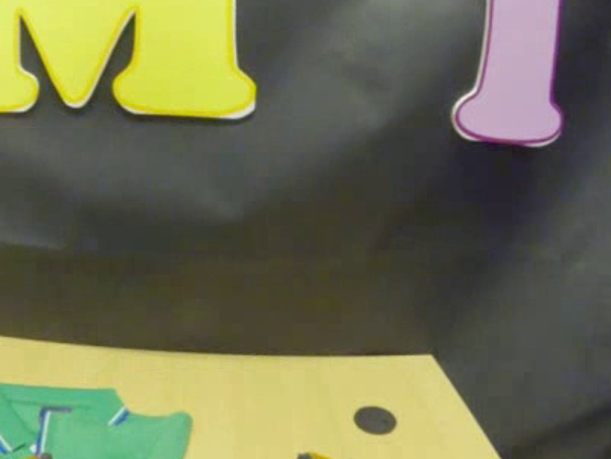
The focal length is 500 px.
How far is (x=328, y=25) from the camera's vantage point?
1.532ft

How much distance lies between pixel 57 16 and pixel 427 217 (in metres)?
0.48

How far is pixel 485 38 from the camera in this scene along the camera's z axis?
0.48 m

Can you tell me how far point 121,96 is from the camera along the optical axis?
0.46 m

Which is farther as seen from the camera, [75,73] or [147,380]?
[147,380]

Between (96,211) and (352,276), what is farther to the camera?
(352,276)

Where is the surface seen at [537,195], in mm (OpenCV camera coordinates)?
(301, -50, 574)

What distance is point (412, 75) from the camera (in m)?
0.49

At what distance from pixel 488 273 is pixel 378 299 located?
0.16 m

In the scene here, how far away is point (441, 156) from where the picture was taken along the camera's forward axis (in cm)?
53.3

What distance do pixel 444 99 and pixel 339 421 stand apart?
0.42 meters

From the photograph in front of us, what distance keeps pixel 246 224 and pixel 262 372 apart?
219 millimetres

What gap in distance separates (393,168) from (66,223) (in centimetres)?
37.0

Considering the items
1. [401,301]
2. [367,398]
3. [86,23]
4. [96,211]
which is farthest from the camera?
[401,301]

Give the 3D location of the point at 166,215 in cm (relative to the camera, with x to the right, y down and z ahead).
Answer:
(-14.8, -1.7, 51.1)

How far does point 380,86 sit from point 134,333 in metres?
0.45

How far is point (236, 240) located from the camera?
53.8cm

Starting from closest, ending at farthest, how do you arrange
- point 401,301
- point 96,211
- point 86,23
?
point 86,23 < point 96,211 < point 401,301

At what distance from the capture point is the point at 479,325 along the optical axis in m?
0.66

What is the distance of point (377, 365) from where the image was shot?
0.65 meters

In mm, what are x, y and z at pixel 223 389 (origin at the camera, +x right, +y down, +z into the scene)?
(-90, 215, 545)

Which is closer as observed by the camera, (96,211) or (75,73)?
(75,73)

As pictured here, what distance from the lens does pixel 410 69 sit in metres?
0.49
